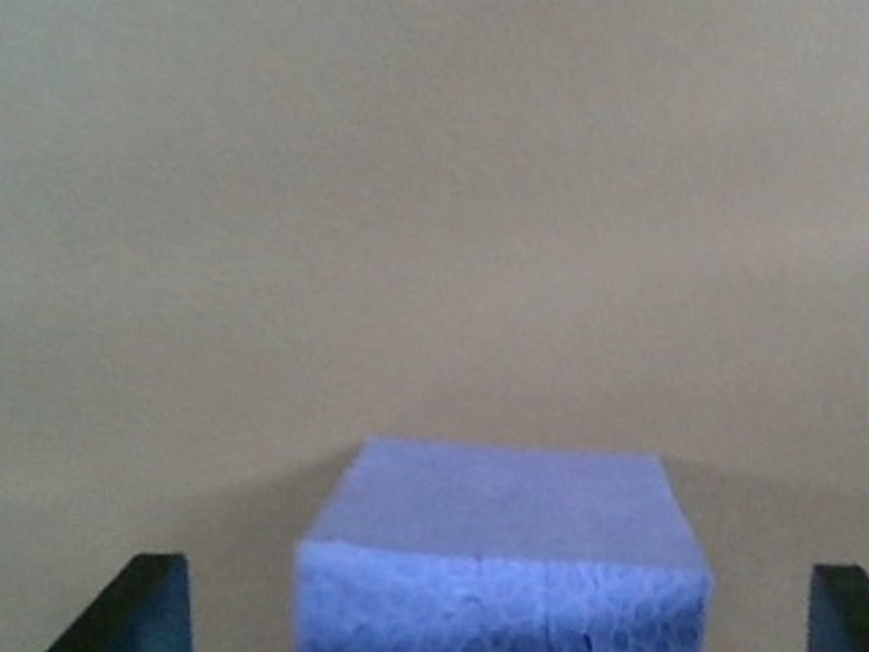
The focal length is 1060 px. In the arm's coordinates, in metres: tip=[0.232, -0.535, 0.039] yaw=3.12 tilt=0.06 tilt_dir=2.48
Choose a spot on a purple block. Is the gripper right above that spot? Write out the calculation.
Purple block: pixel (501, 601)
Where the gripper would land: (501, 616)
Error right in the image ~ 0.000 m
Error up in the image ~ 0.009 m
Image right, in the arm's axes = (cos(yaw), sin(yaw)) = (cos(3.12), sin(3.12)) = (-1.000, 0.022)
Image up, in the arm's axes = (-sin(yaw), cos(yaw)) = (-0.022, -1.000)
Move = error right * image right + error up * image up = 0.000 * (-1.000, 0.022) + 0.009 * (-0.022, -1.000) = (0.000, -0.009) m
Goal = tip + move = (0.232, -0.535) + (0.000, -0.009) = (0.232, -0.544) m
Length of the move = sqrt(0.000**2 + (-0.009)**2) = 0.009 m
Lined up (within 0.02 m)? 0.009 < 0.02, so yes
